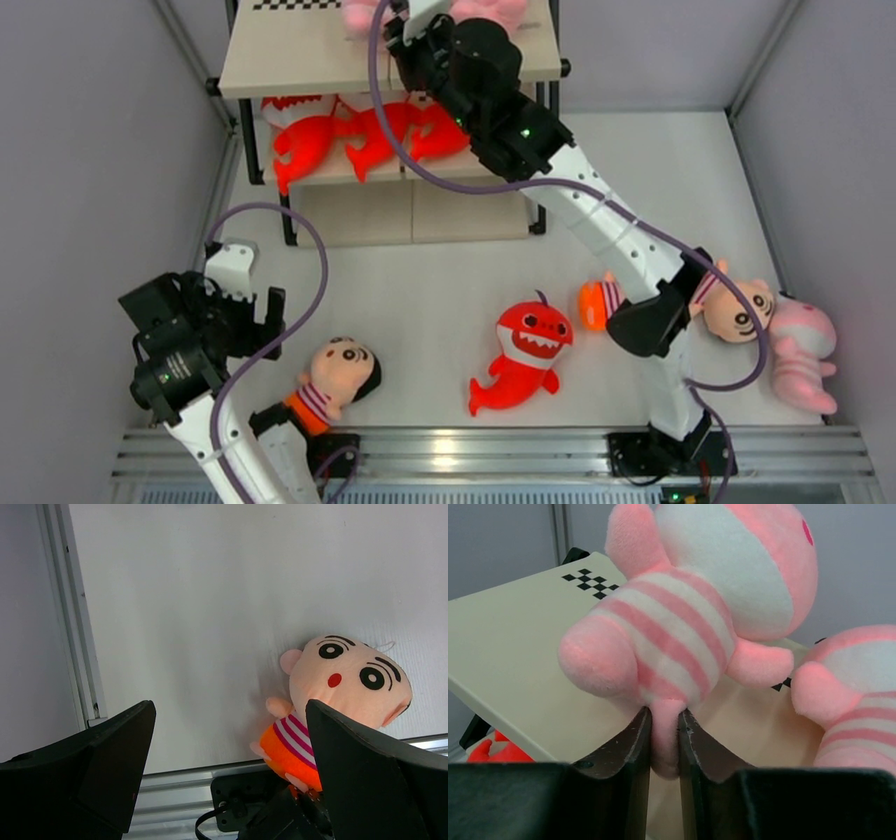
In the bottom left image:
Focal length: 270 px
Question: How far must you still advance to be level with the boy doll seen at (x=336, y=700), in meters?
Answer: 0.064m

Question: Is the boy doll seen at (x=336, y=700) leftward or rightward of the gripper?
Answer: right

